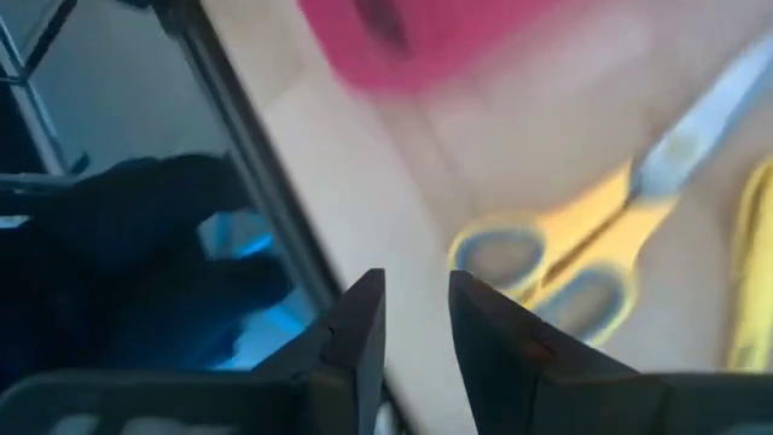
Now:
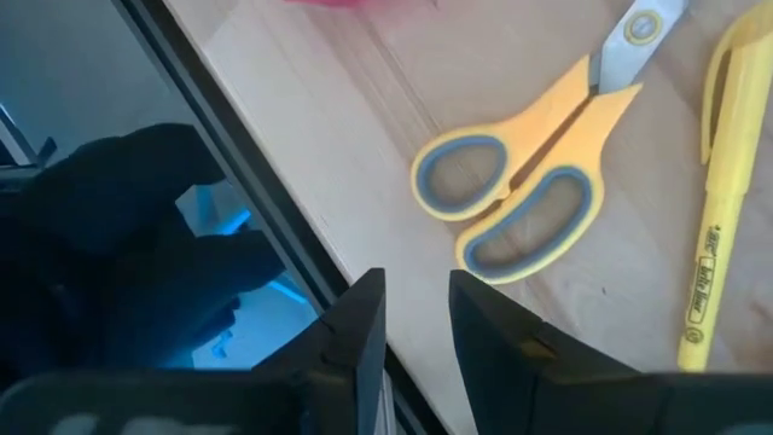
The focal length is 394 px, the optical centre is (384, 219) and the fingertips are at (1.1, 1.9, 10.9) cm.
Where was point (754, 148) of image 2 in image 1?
out of view
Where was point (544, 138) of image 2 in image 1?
[582, 236]
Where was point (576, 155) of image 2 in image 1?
[611, 257]
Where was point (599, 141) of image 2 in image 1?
[636, 246]
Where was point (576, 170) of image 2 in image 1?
[610, 272]
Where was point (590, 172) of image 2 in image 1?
[623, 275]
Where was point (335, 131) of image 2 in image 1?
[379, 199]
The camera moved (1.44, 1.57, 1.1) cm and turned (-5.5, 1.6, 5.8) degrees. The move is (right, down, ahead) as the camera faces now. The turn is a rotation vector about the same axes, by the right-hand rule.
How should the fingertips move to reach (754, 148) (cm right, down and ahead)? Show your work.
Same point in image 1: out of view, so can't triangulate
Depth by eye ~ 12.9 cm
Right of the camera ~ 12.3 cm
Down from the camera ~ -2.4 cm
From the fingertips = (right, down, depth) - fingertips = (12.3, -2.4, 12.9) - (1.1, 1.9, 10.9) = (11.2, -4.3, 2.0) cm
If I closed now, would that point be between the fingertips? no
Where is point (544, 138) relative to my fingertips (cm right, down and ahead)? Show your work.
Same point in image 1: (582, 236)
Lens distortion: small
With the camera's turn undone = (582, 236) rotated by (5.5, -1.6, -5.8) degrees = (568, 179)
Disparity in y = 179 - 138 = 41 px
Pixels from centre = 179 - 219 = -40 px
Depth = (focal length * move down - pixels from centre * move ahead) / disparity = (394 * 1.57 - (-40) * 1.1) / 41 = (618.58 - (-44)) / 41 = 662.58 / 41 = 16.2 cm
Right of the camera = (x - centre x) * depth / focal length = (544 - 384) * 16.2 / 394 = 6.6 cm
Down from the camera = (y - centre y) * depth / focal length = (138 - 219) * 16.2 / 394 = -3.3 cm
From the fingertips = (right, down, depth) - fingertips = (6.6, -3.3, 16.2) - (1.1, 1.9, 10.9) = (5.5, -5.2, 5.3) cm
If I closed now, would that point be between the fingertips? no
